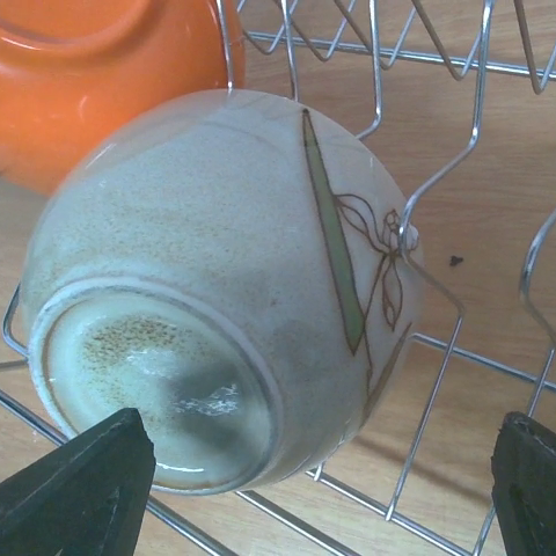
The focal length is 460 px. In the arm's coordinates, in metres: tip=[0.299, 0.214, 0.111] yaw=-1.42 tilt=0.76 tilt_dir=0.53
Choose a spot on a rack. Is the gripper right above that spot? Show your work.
Rack: at (291, 37)
Where the gripper would land: (334, 433)
Error right in the image: about -0.051 m
Error up in the image: about 0.192 m
Image right, in the arm's axes = (cos(yaw), sin(yaw)) = (cos(-1.42), sin(-1.42)) = (0.150, -0.989)
Image up, in the arm's axes = (-sin(yaw), cos(yaw)) = (0.989, 0.150)
Move = error right * image right + error up * image up = -0.051 * (0.150, -0.989) + 0.192 * (0.989, 0.150) = (0.182, 0.079) m
Target = tip + move = (0.299, 0.214) + (0.182, 0.079) = (0.481, 0.293) m
Distance to move = sqrt(0.182^2 + 0.079^2) = 0.198 m
Lined up (within 0.02 m)? 0.198 >= 0.02, so no
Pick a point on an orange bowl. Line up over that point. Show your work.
Orange bowl: at (49, 78)
Where the gripper would land: (334, 433)
Error right in the image: about -0.075 m
Error up in the image: about 0.094 m
Image right, in the arm's axes = (cos(yaw), sin(yaw)) = (cos(-1.42), sin(-1.42)) = (0.150, -0.989)
Image up, in the arm's axes = (-sin(yaw), cos(yaw)) = (0.989, 0.150)
Move = error right * image right + error up * image up = -0.075 * (0.150, -0.989) + 0.094 * (0.989, 0.150) = (0.082, 0.088) m
Target = tip + move = (0.299, 0.214) + (0.082, 0.088) = (0.381, 0.302) m
Distance to move = sqrt(0.082^2 + 0.088^2) = 0.120 m
Lined up already (within 0.02 m)? 0.120 >= 0.02, so no
